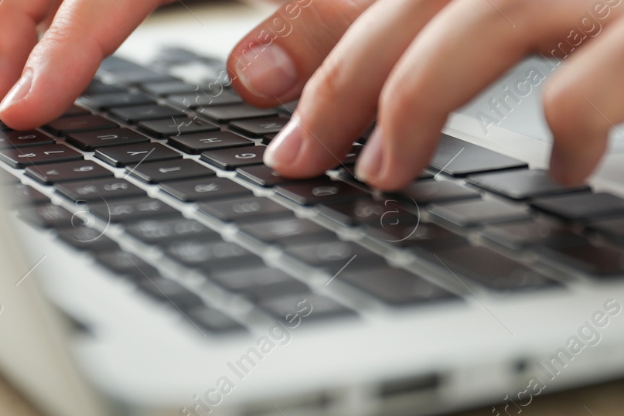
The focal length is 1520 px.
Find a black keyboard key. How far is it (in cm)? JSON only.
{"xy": [397, 286], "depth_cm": 25.5}
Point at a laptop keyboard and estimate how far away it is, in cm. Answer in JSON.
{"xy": [306, 234], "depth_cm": 27.9}
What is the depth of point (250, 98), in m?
0.380
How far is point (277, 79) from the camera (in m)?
0.379
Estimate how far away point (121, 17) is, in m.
0.404
